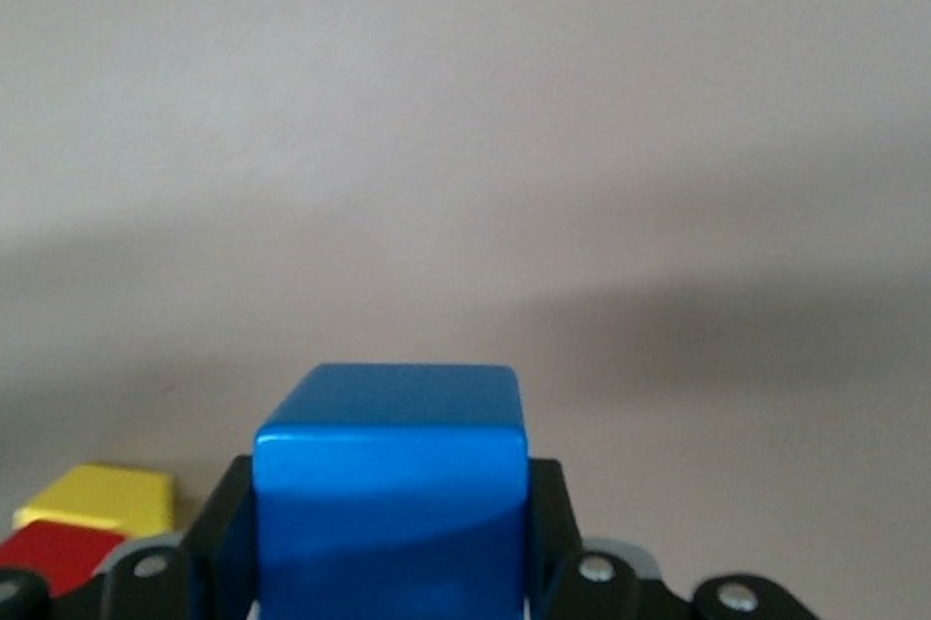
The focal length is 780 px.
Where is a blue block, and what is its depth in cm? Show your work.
Location: (388, 466)
Endpoints: (257, 528), (522, 528)
Apparent span = 522 − 257 = 265 px
Real span ≈ 4.8 cm
Distance = focal length × real span ÷ apparent span = 780 × 4.8 ÷ 265 = 14.1 cm
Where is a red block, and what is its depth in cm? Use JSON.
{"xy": [67, 552], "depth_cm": 32.9}
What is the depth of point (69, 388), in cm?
39.2
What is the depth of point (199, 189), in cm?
36.9
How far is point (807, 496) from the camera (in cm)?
35.2
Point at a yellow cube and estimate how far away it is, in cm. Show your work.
Location: (129, 502)
Endpoints: (38, 495), (172, 504)
Apparent span = √((172 − 38)² + (504 − 495)²) = 134 px
Real span ≈ 6.1 cm
Distance = focal length × real span ÷ apparent span = 780 × 6.1 ÷ 134 = 35.5 cm
